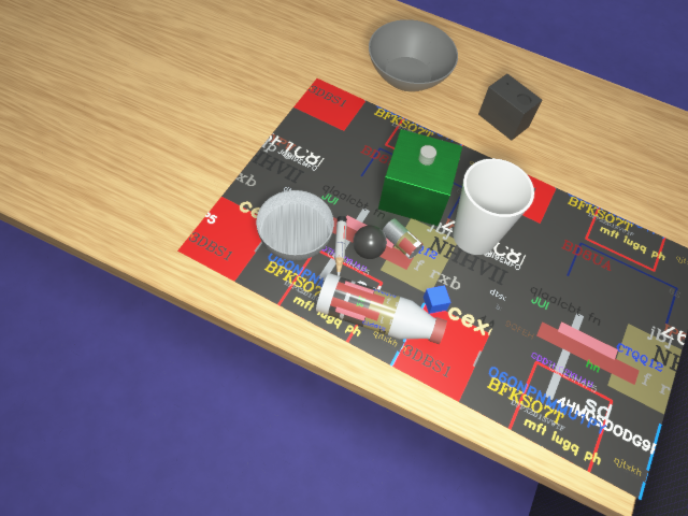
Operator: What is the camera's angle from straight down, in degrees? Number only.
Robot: 30
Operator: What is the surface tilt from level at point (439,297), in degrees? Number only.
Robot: 0
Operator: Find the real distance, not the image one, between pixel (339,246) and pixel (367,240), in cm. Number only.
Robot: 4.3
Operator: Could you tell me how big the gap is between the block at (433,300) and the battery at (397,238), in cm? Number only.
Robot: 5.2
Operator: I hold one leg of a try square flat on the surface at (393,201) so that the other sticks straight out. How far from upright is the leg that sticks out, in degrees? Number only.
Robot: 90
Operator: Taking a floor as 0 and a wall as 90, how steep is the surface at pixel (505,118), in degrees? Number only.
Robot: 90
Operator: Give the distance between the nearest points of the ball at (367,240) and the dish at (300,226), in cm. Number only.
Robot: 2.8
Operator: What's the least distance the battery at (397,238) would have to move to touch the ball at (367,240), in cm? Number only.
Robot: 0.7
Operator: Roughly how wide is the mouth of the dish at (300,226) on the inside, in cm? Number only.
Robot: 9.4
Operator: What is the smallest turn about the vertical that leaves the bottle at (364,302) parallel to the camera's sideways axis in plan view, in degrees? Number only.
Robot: 18
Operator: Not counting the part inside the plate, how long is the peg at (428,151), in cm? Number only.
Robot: 1.4
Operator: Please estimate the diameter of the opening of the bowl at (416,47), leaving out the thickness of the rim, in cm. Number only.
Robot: 13.0
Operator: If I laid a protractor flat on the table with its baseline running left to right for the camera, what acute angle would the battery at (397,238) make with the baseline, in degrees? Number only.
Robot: 46
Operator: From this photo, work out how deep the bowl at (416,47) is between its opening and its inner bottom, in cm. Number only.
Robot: 4.5
